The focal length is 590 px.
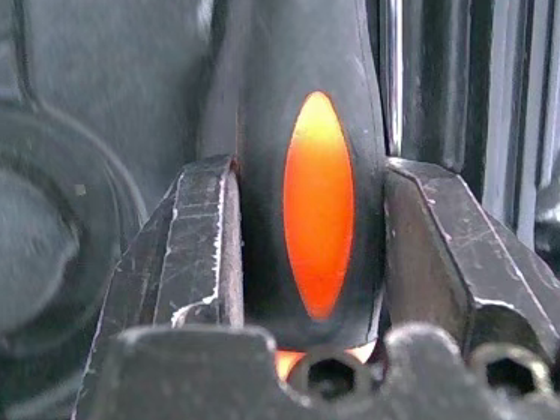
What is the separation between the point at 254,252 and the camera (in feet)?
0.280

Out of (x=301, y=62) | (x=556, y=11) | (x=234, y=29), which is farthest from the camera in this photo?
(x=556, y=11)

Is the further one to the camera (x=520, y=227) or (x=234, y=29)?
(x=520, y=227)

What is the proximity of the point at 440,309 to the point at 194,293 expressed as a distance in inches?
1.06

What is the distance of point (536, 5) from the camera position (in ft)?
0.421

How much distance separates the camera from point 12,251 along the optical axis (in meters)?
0.109

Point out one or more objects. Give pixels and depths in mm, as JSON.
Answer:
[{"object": "black-and-orange screwdriver", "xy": [311, 26], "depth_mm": 82}]

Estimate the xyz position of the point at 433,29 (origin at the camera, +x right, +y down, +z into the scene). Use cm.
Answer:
(3.4, -4.0, 12.8)

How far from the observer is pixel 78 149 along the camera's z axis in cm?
10.3

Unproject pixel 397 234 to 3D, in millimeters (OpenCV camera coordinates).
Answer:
(16, 3, 85)

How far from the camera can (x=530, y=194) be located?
0.463 feet

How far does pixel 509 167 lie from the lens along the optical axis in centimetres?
13.6

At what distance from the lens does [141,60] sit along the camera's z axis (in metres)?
0.101

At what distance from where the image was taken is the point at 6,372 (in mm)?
109

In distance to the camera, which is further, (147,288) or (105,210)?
(105,210)
